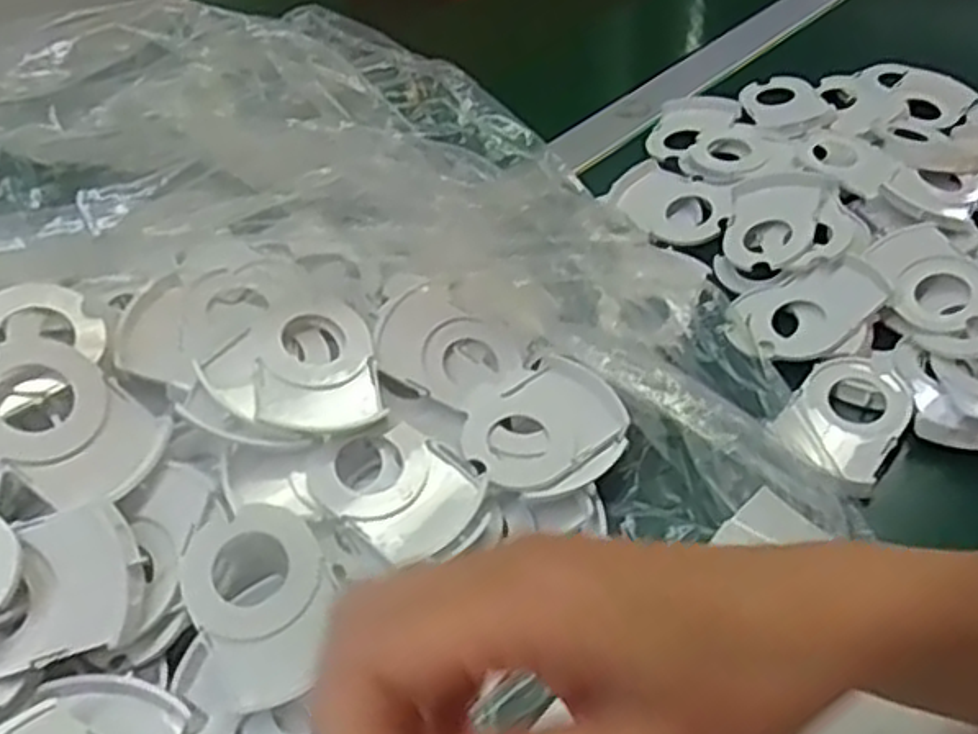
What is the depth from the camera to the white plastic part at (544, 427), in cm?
46.8
